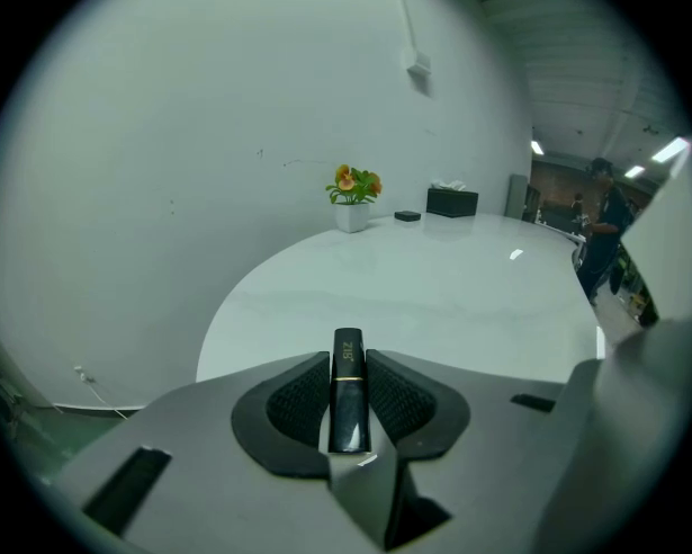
Input: From where this photo was taken, how far away is the black lipstick tube at pixel (347, 389)? (in centimeters)
Output: Around 9.6 centimetres.
Input: What is the Euclidean distance between pixel (385, 332) and the black lipstick tube at pixel (347, 389)? (in centimeters)
Output: Around 6.3 centimetres.
Input: depth of pixel (385, 332)
(in centimeters)
Output: Around 14.4 centimetres.
Input: Quick one: how much further out is pixel (460, 159) than pixel (366, 277)? (in centimeters)
Output: Around 35.6 centimetres.
